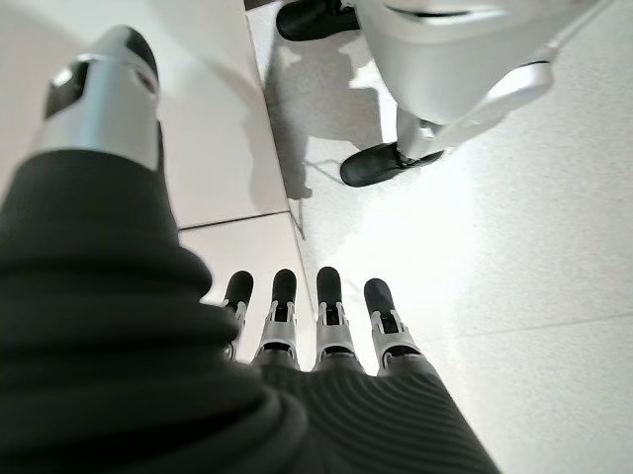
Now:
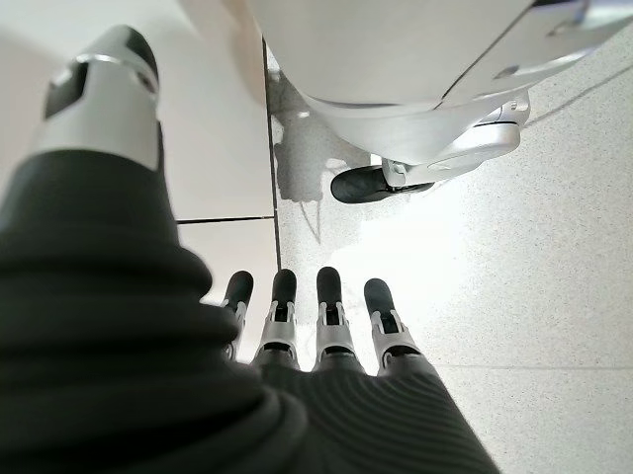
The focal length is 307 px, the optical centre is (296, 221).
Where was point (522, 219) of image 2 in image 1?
[538, 176]
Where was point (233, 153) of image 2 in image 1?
[242, 149]
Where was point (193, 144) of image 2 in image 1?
[205, 142]
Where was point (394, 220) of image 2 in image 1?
[408, 196]
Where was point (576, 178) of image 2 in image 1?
[585, 127]
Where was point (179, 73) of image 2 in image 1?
[181, 70]
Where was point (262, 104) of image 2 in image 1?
[259, 97]
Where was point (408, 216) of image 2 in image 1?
[422, 190]
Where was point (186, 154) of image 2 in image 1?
[200, 153]
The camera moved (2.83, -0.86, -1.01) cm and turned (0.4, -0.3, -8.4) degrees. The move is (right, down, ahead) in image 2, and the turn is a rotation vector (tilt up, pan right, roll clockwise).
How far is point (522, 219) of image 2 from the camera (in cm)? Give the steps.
In image 1: (538, 176)
Lens distortion: too large to triangulate
Estimated depth ≈ 54.6 cm
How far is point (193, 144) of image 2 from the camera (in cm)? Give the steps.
In image 1: (205, 142)
Lens distortion: small
With the camera's turn undone = (205, 142) rotated by (-0.4, 0.3, 8.4) degrees = (219, 132)
Disparity in x = 219 - 193 = 26 px
Pixels from centre = 219 - 296 = -77 px
Depth = (focal length × move right - pixels from centre × move ahead) / disparity = (307 × 2.83 - (-77) × (-1.01)) / 26 = (868.81 - 77.77) / 26 = 791.04 / 26 = 30.4 cm
